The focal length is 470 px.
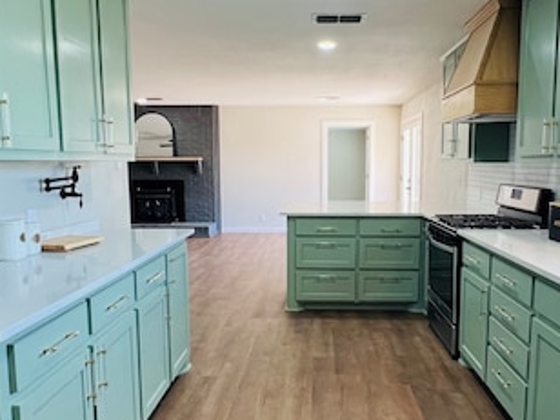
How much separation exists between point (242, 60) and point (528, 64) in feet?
9.41

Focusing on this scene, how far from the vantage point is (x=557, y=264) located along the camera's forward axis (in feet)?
6.31

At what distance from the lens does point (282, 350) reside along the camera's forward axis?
11.1 feet

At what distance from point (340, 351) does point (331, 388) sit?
56 cm

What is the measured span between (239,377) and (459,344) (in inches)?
57.4

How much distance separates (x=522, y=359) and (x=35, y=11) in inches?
102

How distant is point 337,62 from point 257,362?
322cm

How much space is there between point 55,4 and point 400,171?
23.0ft

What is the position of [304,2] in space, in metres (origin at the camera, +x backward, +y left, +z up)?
(-3.14, -0.18, 1.38)

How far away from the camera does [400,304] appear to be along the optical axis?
13.4ft

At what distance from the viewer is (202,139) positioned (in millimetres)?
8392

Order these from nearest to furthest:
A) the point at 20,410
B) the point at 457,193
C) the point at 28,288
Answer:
the point at 20,410 < the point at 28,288 < the point at 457,193

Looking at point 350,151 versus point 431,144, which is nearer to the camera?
point 431,144

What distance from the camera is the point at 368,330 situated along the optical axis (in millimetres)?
3759

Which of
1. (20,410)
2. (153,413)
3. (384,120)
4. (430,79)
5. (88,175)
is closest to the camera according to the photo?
(20,410)

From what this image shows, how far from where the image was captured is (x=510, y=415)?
227 cm

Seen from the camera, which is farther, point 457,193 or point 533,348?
point 457,193

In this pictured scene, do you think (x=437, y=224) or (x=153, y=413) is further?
(x=437, y=224)

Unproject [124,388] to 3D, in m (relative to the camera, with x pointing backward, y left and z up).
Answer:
(-2.07, 0.66, -0.77)

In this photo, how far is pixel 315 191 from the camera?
862 centimetres

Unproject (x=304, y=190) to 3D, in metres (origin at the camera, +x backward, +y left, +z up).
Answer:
(-8.64, -0.50, 0.37)

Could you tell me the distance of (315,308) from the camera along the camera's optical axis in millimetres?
4278

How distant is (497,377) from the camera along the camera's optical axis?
2398 millimetres
